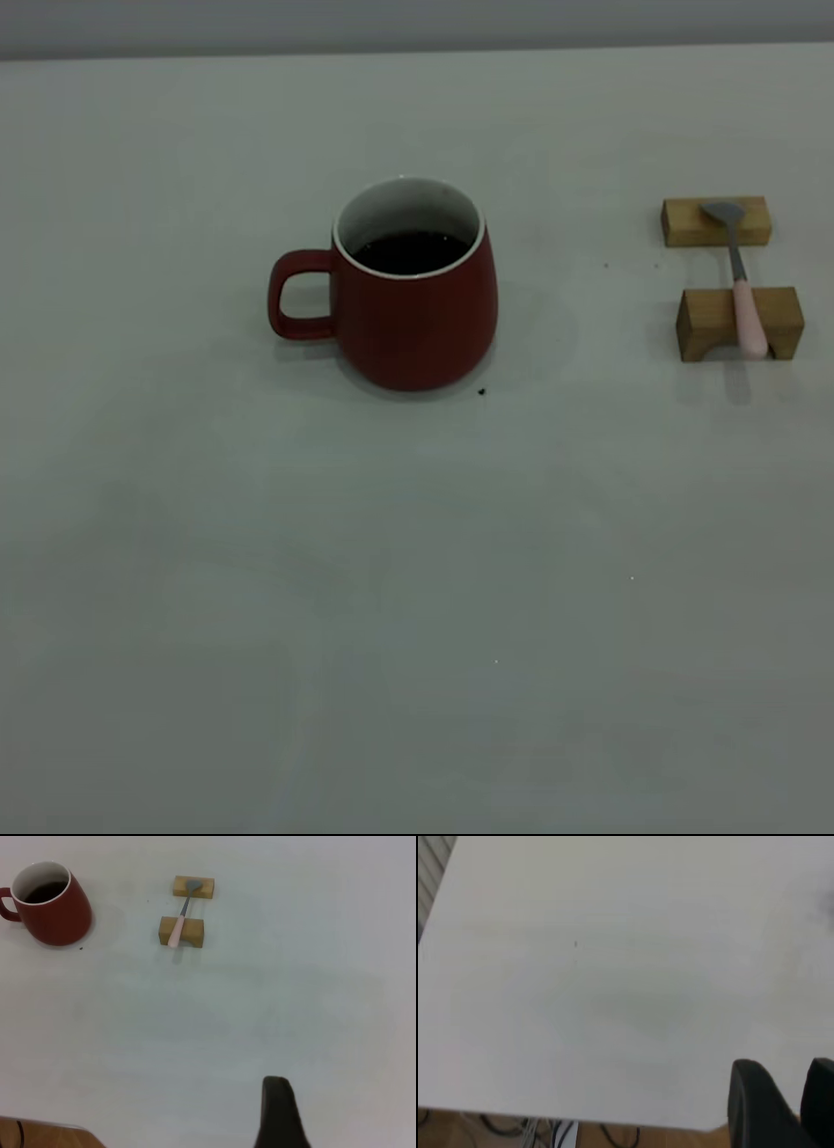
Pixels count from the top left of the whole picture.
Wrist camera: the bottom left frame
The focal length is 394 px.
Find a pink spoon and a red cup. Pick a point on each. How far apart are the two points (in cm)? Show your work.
Pink spoon: pixel (180, 921), depth ~ 54.4 cm
Red cup: pixel (55, 910), depth ~ 51.5 cm
Difference across the image ~ 15.9 cm
Depth difference = 54.4 - 51.5 = 2.9 cm
Total distance = sqrt(difference across the image**2 + depth difference**2) = sqrt(15.9**2 + 2.9**2) = 16.2 cm
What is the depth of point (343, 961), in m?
0.557
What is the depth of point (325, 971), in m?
0.549
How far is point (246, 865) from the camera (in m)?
0.646
